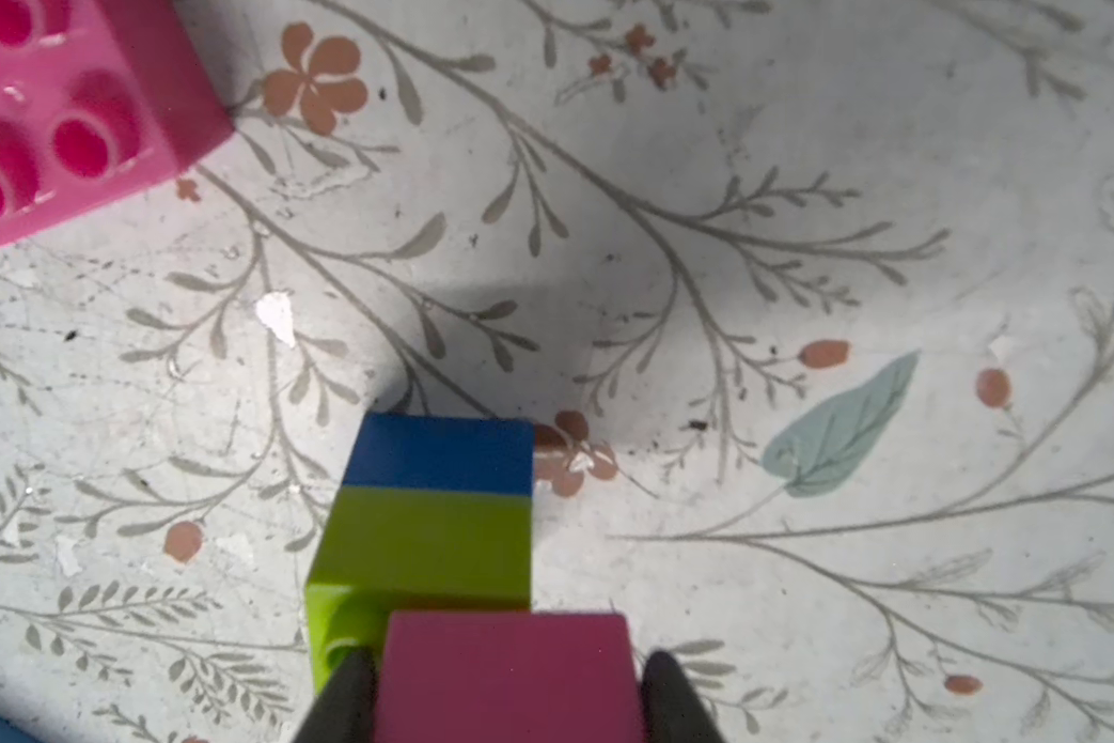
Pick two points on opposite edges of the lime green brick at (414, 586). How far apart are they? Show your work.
Actual size: about 3.2 cm
Edge pixels: (306, 586), (530, 586)
Size in pixels = 530 - 306 = 224 px
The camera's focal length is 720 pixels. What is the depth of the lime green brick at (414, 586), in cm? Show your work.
Distance = focal length * actual size / size in pixels = 720 * 3.2 / 224 = 10.3 cm
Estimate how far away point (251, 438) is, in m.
0.14
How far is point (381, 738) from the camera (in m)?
0.08
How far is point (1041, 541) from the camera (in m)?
0.14
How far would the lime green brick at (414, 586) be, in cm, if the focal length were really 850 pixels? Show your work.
Distance = focal length * actual size / size in pixels = 850 * 3.2 / 224 = 12.1 cm
